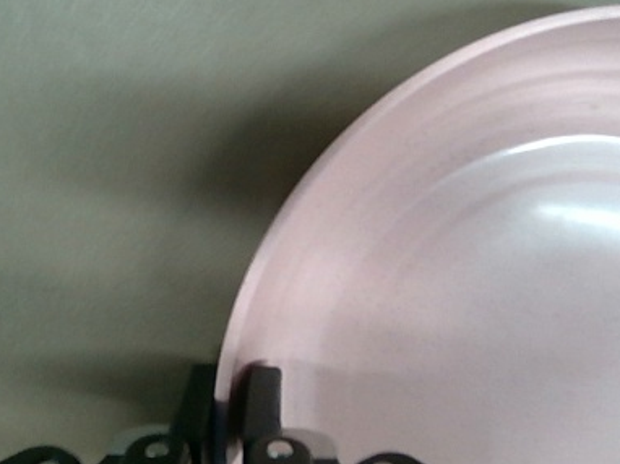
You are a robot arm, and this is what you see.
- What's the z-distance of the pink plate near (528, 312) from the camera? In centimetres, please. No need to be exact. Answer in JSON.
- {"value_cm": 17}
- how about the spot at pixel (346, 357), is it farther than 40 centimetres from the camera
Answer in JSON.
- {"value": false}
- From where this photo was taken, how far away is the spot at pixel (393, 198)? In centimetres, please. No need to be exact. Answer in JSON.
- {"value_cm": 16}
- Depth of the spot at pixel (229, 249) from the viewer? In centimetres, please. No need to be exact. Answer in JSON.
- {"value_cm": 16}
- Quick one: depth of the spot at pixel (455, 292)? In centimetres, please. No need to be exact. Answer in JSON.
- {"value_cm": 17}
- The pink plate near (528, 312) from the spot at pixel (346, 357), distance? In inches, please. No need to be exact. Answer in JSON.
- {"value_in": 2}
